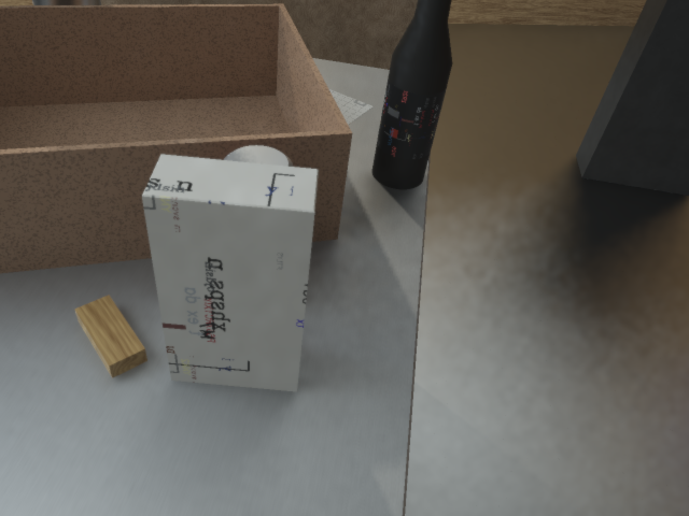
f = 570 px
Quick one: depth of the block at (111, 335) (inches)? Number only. 17.0
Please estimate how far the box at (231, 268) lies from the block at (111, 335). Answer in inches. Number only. 5.9
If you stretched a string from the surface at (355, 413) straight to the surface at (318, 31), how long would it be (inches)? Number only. 32.7
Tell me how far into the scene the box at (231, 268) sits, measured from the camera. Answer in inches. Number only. 13.6
